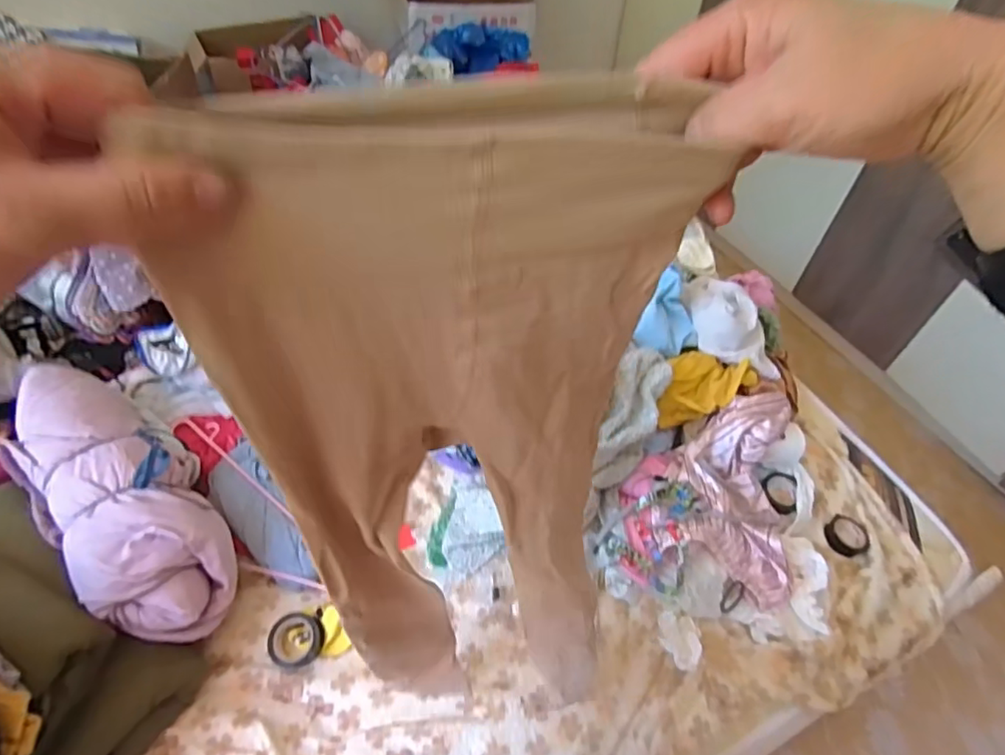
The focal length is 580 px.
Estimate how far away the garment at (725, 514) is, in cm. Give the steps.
Opposite edges: (766, 392), (762, 609)
Physical span ≈ 35.0 cm
Span in pixels = √((766 − 762)² + (609 − 392)²) = 217 px
Depth = focal length × physical span / span in pixels = 580 × 35.0 / 217 = 93.5 cm
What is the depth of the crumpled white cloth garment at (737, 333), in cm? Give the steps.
Opposite edges: (685, 285), (779, 376)
Physical span ≈ 24.3 cm
Span in pixels = √((779 − 685)² + (376 − 285)²) = 131 px
Depth = focal length × physical span / span in pixels = 580 × 24.3 / 131 = 107.6 cm
